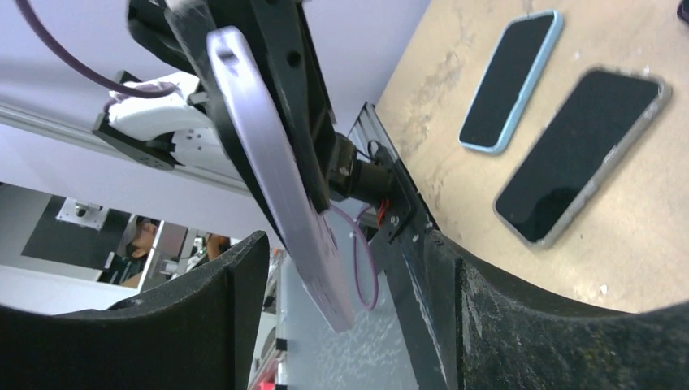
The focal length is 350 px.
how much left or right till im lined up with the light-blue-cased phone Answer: Probably 16.4 centimetres right.
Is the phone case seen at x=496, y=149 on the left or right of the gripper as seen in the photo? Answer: That's right.
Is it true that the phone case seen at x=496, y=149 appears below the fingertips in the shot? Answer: No.
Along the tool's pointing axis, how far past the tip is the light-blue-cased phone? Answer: Close to 24.3 centimetres.
